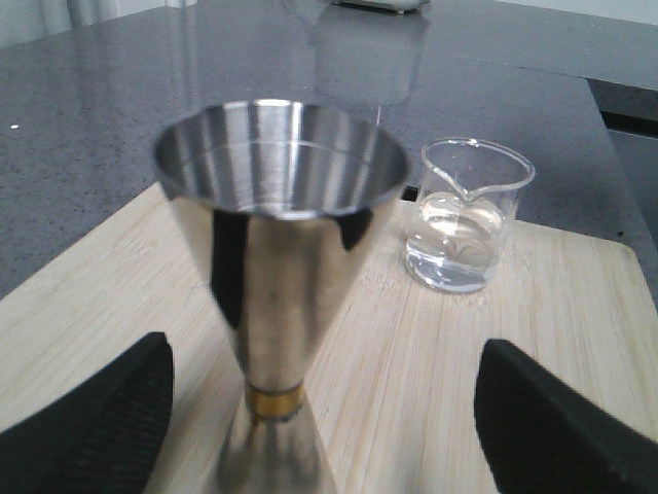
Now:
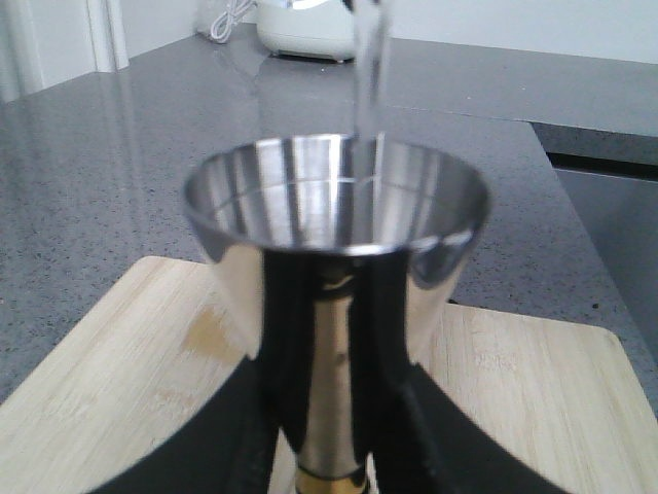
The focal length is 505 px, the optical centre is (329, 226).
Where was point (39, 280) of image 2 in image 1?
[111, 164]
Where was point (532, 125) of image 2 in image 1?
[588, 81]
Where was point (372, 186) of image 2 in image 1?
moved
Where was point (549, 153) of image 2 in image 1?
[603, 112]
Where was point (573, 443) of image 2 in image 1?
[572, 321]
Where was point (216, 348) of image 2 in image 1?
hidden
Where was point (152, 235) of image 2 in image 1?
hidden
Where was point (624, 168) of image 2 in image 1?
out of view
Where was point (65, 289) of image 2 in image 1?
[133, 173]
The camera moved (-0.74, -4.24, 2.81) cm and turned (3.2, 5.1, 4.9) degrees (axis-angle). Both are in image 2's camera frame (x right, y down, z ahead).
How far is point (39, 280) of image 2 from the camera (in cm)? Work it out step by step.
In image 1: (111, 164)
Lens distortion: small
With the camera's turn undone = (111, 164) rotated by (-3.2, -5.1, -4.9) degrees = (53, 212)
Shift in y = 212 - 280 = -68 px
Pixels from centre = 212 - 226 = -14 px
Depth = (focal length * move down - pixels from centre * move ahead) / shift = (505 * (-4.24) - (-14) * 2.81) / (-68) = (-2141.2 - (-39.34)) / (-68) = -2101.86 / (-68) = 30.9 cm
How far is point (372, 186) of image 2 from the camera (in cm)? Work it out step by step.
In image 1: it moved, so can't triangulate
Depth by eye: about 10.0 cm
